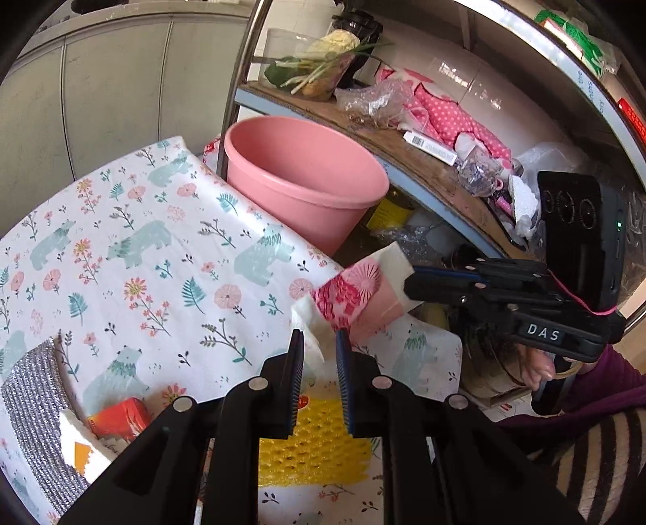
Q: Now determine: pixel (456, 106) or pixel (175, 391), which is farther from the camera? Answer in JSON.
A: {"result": "pixel (456, 106)"}
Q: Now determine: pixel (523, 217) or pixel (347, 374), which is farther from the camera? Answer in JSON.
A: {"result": "pixel (523, 217)"}
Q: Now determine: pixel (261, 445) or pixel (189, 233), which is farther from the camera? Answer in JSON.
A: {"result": "pixel (189, 233)"}
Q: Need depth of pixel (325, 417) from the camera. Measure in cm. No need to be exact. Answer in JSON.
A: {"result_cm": 14}
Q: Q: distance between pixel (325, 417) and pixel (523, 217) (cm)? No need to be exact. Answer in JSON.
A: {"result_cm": 62}
